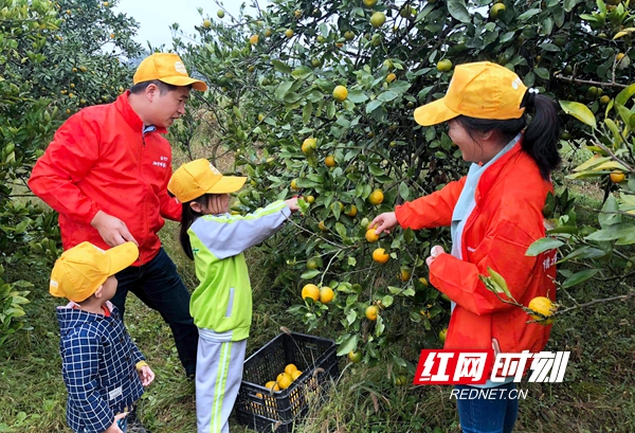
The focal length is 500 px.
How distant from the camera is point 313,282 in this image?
3.20 m

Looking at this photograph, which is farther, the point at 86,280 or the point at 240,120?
the point at 240,120

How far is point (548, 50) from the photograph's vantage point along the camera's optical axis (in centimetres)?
187

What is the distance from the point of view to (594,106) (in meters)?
2.10

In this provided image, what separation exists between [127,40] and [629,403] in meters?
6.29

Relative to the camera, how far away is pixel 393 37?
7.54ft

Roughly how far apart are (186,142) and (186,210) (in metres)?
1.89

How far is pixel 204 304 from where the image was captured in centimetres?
222

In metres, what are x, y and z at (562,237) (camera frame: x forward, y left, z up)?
(1.21, -0.60, -0.05)

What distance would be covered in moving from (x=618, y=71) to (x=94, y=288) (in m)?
2.37

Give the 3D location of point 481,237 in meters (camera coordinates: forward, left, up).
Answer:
(1.47, -0.48, -0.06)

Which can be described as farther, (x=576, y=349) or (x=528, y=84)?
(x=576, y=349)

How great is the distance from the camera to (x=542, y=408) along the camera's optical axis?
96.6 inches

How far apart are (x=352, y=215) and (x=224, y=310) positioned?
708 millimetres

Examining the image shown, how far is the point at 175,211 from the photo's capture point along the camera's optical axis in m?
2.53

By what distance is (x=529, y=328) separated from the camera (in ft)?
4.79

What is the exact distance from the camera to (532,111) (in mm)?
1586

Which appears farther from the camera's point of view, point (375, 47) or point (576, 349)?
point (576, 349)

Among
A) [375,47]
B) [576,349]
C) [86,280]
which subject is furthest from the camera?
[576,349]

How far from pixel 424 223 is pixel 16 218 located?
235 cm

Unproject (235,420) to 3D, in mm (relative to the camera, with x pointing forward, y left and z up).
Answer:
(2559, 422, -1050)

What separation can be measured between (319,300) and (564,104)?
113 centimetres

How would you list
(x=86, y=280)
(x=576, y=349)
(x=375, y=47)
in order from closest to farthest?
(x=86, y=280) → (x=375, y=47) → (x=576, y=349)
